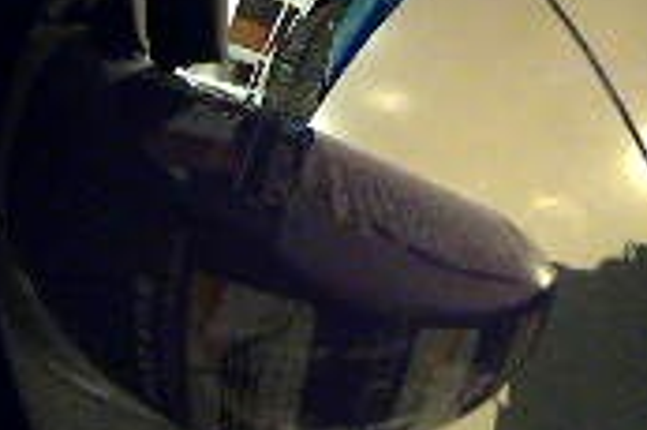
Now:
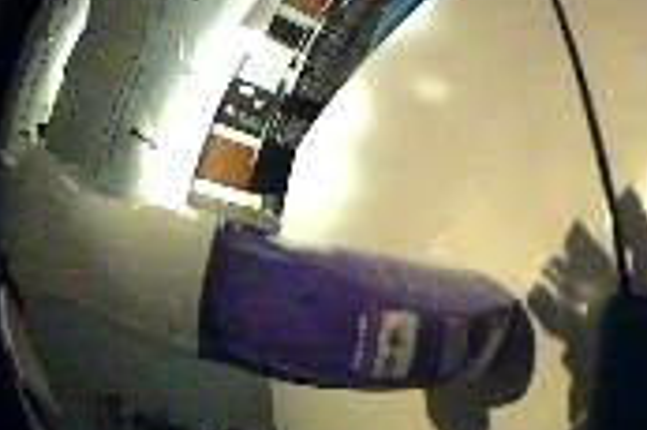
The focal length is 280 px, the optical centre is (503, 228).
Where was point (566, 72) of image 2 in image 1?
[569, 49]
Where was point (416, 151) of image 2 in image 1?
[430, 146]
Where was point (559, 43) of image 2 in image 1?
[554, 23]
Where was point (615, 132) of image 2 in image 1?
[632, 91]
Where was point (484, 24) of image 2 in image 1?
[471, 16]
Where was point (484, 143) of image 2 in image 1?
[506, 123]
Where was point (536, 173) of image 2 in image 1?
[569, 138]
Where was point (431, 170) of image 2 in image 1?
[453, 159]
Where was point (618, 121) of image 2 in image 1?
[633, 81]
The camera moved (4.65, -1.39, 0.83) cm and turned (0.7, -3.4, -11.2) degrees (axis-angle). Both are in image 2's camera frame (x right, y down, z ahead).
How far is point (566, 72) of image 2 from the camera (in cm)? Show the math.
Same point in image 1: (569, 49)
Lens distortion: too large to triangulate
Depth by eye ≈ 17.8 cm
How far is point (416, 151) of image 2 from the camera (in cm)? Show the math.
Same point in image 1: (430, 146)
Lens distortion: small
With the camera's turn undone = (430, 146) rotated by (-0.7, 3.4, 11.2) degrees = (464, 140)
Disparity in x = 464 - 416 = 48 px
Pixels from centre = 464 - 503 = -39 px
Depth = (focal length * move right - pixels from centre * move ahead) / disparity = (280 * 4.65 - (-39) * 0.83) / 48 = (1302 - (-32.37)) / 48 = 1334.37 / 48 = 27.8 cm
